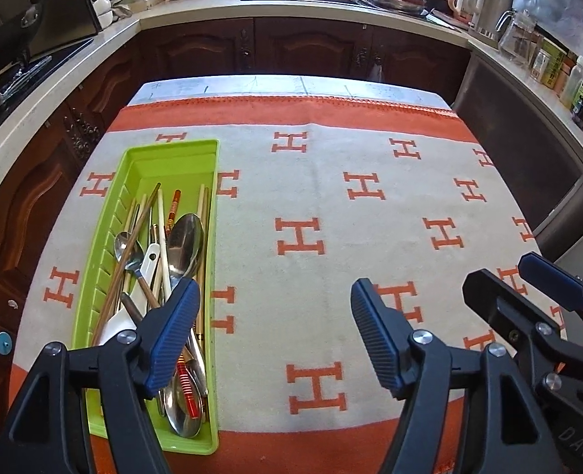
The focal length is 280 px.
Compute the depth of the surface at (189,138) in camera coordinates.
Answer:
Approx. 35.6 cm.
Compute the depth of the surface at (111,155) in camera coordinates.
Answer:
Approx. 33.0 cm.
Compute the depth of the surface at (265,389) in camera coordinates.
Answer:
Approx. 20.0 cm.
